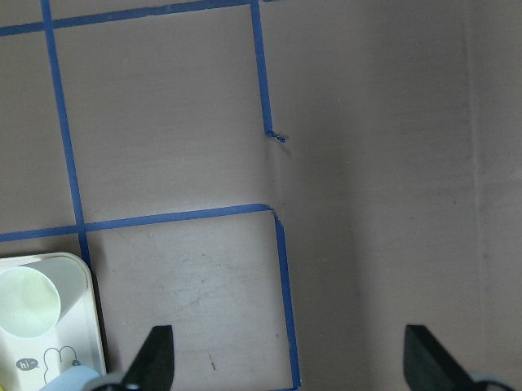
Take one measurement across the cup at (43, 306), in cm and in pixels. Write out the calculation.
Physical span ≈ 7.8 cm
Edge pixels: (43, 260), (43, 333)
Span in pixels = 333 - 260 = 73 px
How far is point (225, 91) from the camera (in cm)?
44.2
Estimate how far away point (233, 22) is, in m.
0.434
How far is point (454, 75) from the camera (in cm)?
43.8
